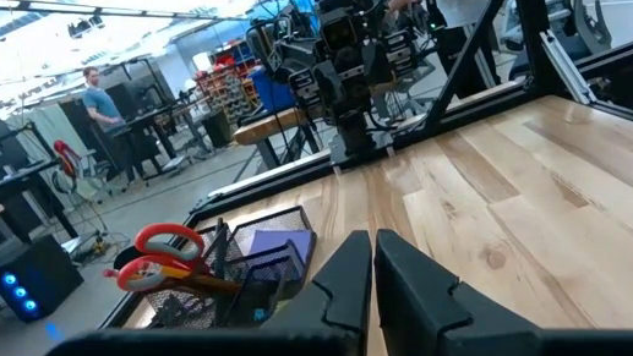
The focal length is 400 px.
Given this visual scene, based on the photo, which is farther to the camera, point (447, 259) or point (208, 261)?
point (208, 261)

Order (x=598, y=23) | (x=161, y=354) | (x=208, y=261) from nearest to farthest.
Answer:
1. (x=161, y=354)
2. (x=208, y=261)
3. (x=598, y=23)

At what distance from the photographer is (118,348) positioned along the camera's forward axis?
3.5 centimetres

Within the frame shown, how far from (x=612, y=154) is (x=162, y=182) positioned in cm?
528.3

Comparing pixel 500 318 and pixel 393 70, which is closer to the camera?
pixel 500 318

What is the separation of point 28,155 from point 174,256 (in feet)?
15.090

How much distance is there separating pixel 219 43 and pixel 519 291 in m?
5.442

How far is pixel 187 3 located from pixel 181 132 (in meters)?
1.682

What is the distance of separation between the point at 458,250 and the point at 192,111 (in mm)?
5565

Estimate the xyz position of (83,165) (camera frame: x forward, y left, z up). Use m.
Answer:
(4.809, 2.721, 0.142)

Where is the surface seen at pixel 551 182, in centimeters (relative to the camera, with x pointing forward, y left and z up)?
(45.2, -27.9, -0.6)

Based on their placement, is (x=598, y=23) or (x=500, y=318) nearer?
(x=500, y=318)

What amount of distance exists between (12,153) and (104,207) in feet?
4.336

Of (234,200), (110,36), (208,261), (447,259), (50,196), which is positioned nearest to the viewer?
(447,259)

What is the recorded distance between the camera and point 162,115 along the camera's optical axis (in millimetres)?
5375

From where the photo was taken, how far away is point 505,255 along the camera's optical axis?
376 mm

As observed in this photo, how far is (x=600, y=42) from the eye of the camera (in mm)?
2087

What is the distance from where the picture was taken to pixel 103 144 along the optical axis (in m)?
4.966

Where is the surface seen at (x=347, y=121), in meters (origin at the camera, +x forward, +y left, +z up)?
(0.770, -0.060, 0.109)

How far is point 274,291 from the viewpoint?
0.459 m

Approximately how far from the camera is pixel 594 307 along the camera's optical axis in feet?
0.924

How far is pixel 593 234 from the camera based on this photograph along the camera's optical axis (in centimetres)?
34.9

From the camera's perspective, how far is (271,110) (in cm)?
194.8
